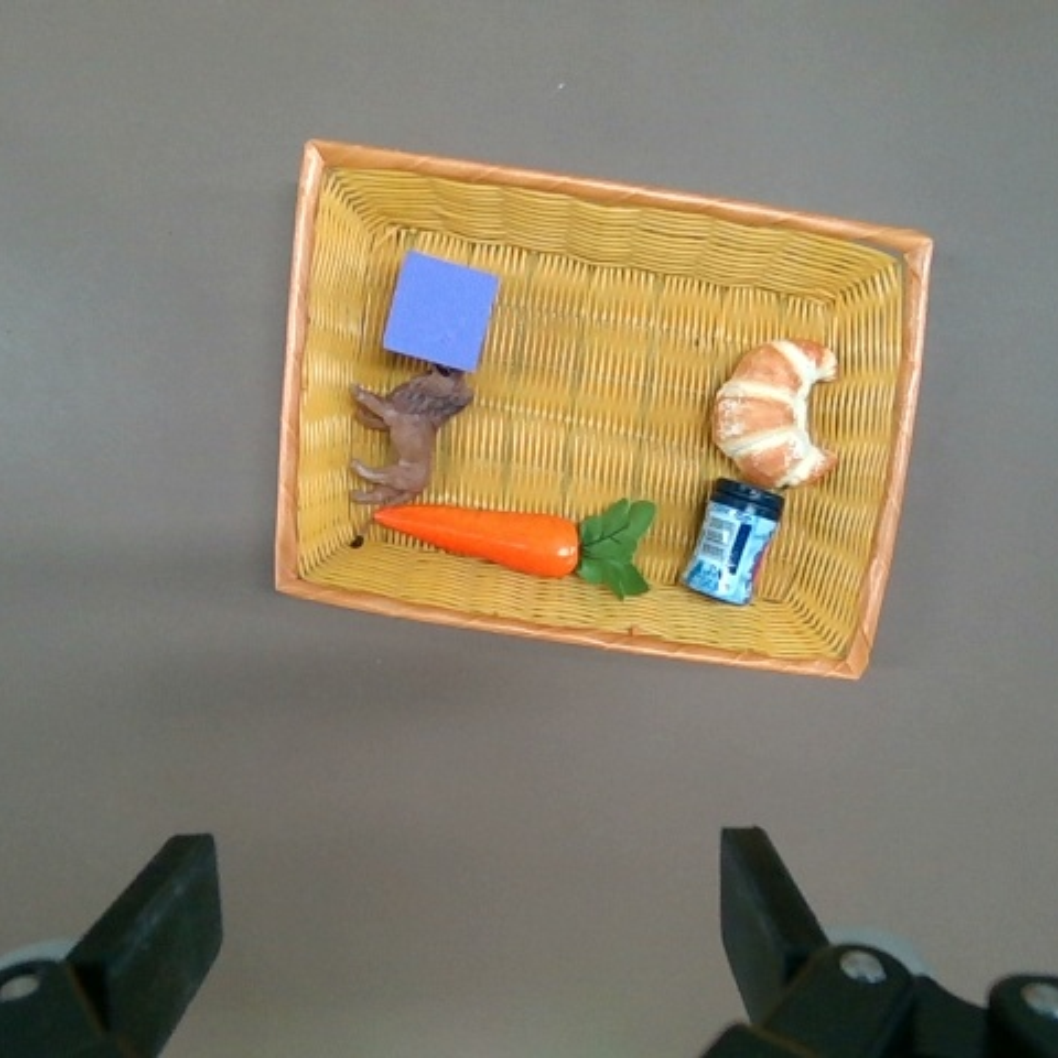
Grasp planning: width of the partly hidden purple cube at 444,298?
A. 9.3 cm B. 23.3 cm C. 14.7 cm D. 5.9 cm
D
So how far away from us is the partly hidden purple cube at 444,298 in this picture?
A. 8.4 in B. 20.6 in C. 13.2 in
B
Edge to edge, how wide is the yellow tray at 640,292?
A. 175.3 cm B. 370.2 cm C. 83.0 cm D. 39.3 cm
D
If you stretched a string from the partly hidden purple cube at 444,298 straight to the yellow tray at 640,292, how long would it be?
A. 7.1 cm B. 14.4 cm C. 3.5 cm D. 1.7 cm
B
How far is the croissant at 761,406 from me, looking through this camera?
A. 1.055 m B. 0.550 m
B
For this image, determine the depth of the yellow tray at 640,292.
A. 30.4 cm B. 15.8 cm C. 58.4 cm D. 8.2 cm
C
